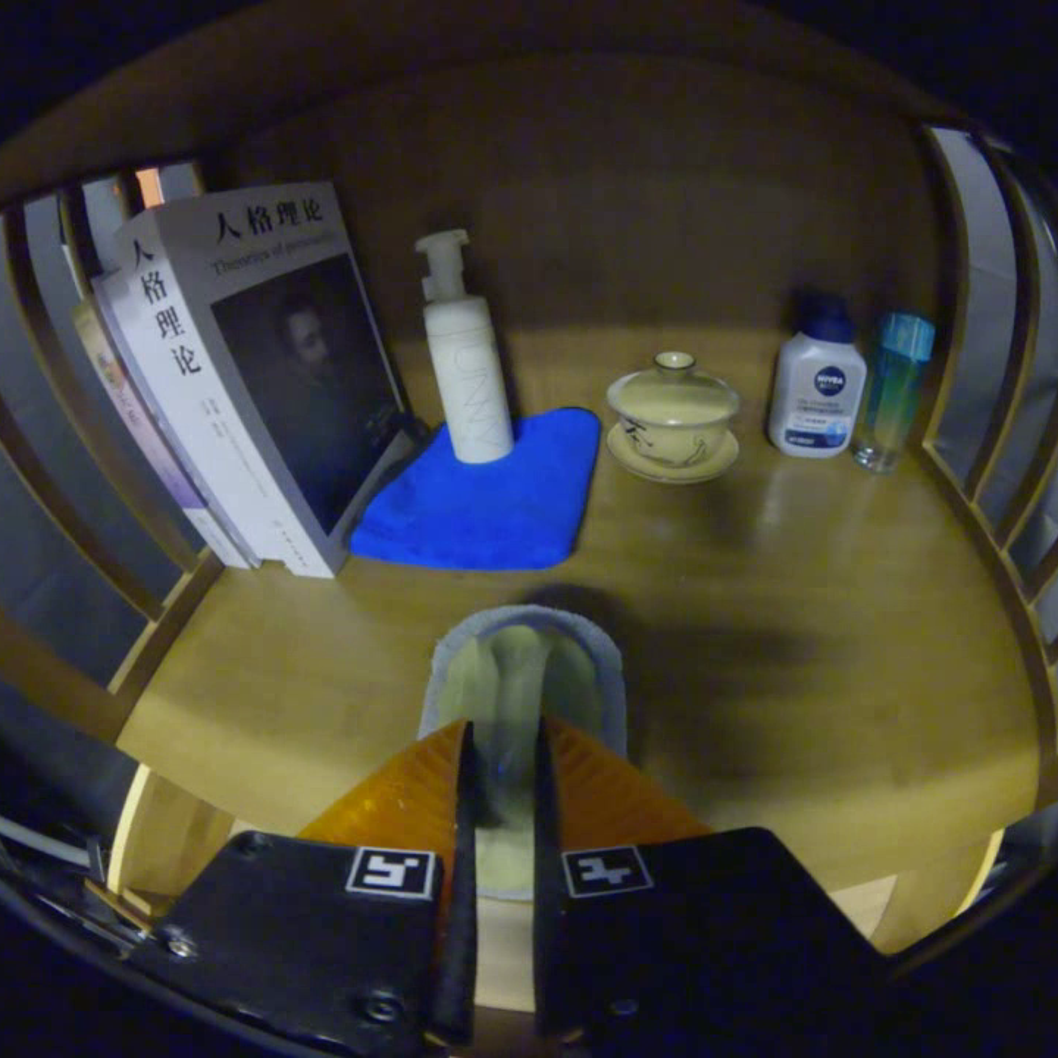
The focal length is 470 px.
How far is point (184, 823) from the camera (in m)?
0.187
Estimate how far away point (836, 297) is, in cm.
20.7
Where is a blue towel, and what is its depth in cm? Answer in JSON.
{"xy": [462, 516], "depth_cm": 25.7}
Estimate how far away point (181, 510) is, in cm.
26.3
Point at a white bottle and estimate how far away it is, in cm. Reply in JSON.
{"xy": [822, 362], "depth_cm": 21.3}
